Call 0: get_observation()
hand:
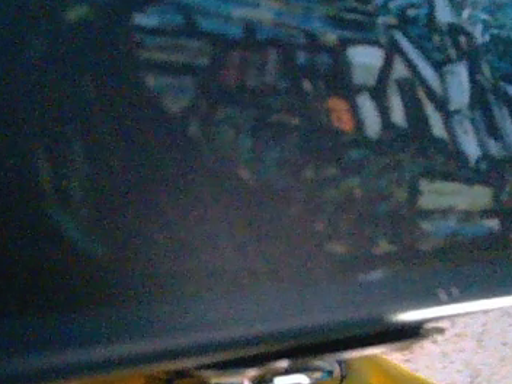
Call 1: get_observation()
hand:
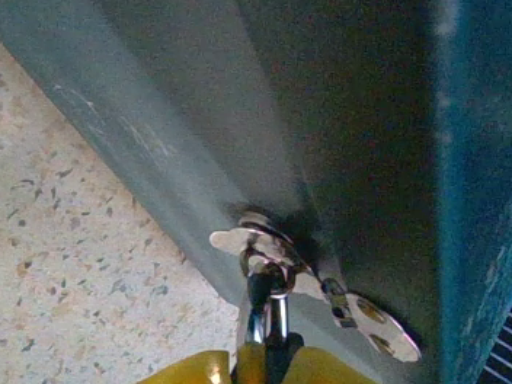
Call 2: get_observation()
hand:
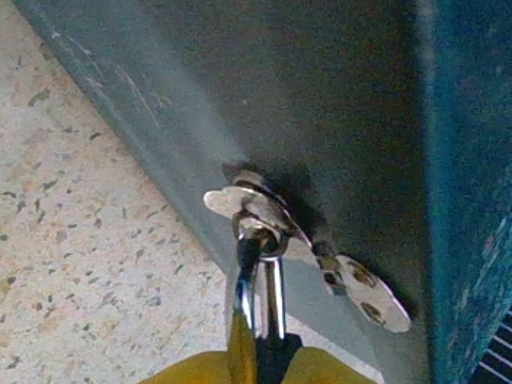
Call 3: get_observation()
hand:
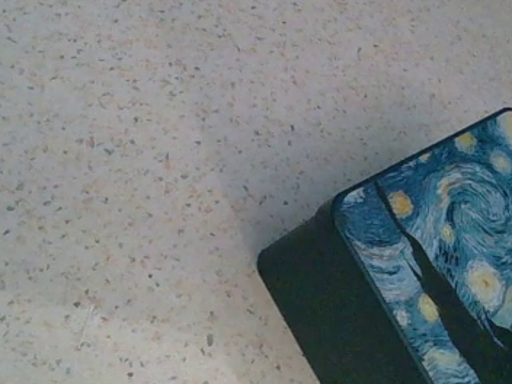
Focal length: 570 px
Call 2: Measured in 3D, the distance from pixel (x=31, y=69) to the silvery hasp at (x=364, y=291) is 7 centimetres.
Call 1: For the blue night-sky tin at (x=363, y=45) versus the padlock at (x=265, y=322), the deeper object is the padlock.
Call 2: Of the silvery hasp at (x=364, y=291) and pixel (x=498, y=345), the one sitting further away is pixel (x=498, y=345).
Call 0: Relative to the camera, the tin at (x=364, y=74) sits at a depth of 6 centimetres.
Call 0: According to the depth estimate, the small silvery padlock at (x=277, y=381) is 7 centimetres from the camera.
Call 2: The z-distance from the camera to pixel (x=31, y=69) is 10 centimetres.
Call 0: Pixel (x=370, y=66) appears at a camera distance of 6 centimetres.
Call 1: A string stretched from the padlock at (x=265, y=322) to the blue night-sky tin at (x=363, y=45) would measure 6 centimetres.
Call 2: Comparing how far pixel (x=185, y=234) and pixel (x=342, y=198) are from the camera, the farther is pixel (x=185, y=234).
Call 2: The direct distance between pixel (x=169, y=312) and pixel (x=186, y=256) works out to 2 centimetres.
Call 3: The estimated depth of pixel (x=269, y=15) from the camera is 38 centimetres.
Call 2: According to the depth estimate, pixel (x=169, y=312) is 18 centimetres from the camera.
